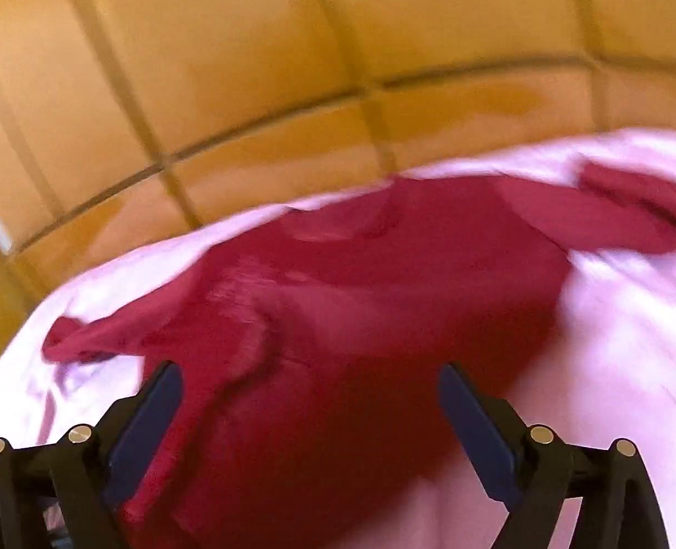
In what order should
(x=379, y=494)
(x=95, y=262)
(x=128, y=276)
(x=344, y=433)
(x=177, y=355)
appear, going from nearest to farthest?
(x=379, y=494)
(x=344, y=433)
(x=177, y=355)
(x=128, y=276)
(x=95, y=262)

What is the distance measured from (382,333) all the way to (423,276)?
0.07 metres

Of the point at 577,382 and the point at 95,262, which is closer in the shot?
the point at 577,382

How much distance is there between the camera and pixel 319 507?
158mm

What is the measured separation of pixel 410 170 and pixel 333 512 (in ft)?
1.58

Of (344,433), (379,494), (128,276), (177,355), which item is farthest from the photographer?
(128,276)

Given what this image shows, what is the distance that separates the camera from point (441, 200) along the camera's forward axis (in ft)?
1.15

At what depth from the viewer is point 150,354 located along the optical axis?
0.999 ft

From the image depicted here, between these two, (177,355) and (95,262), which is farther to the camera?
(95,262)

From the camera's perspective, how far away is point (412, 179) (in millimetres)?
393

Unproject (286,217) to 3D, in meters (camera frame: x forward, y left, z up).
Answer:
(0.420, 0.066, 0.073)

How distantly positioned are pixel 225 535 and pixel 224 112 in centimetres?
53.0

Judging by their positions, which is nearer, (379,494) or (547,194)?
(379,494)

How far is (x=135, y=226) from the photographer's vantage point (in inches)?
24.57

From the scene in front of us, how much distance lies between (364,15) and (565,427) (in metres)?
0.49

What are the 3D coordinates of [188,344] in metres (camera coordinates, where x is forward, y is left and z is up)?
(0.298, 0.145, -0.070)

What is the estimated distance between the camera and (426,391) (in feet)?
0.66

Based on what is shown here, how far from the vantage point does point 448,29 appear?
0.35m

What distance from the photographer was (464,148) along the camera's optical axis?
474 millimetres

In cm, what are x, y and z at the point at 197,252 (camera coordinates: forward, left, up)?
(47.6, 21.3, 3.3)

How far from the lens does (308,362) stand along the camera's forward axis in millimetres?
241

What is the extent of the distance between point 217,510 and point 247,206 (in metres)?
0.51

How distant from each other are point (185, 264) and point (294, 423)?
34.2cm
